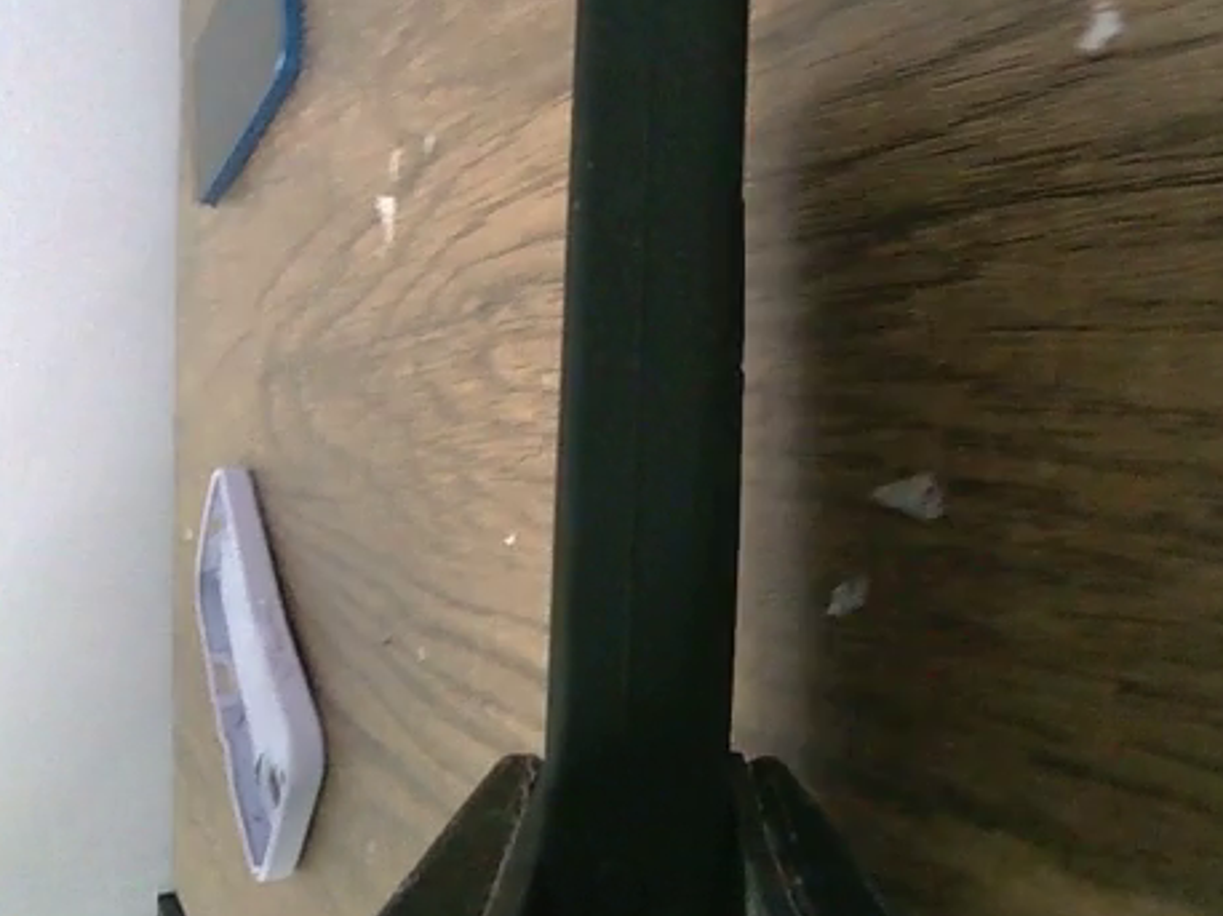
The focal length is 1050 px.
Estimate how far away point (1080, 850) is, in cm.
10.4
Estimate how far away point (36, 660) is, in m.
0.605
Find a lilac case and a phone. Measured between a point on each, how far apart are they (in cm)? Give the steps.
Lilac case: at (287, 711), depth ≈ 33.2 cm
Phone: at (244, 70), depth ≈ 39.8 cm
Gap in the image plane ≈ 23.2 cm
Depth gap = 39.8 − 33.2 = 6.6 cm
Straight-line distance = √(gap in the image plane² + depth gap²) = √(23.2² + 6.6²) = 24.1 cm
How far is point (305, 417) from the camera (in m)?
0.350
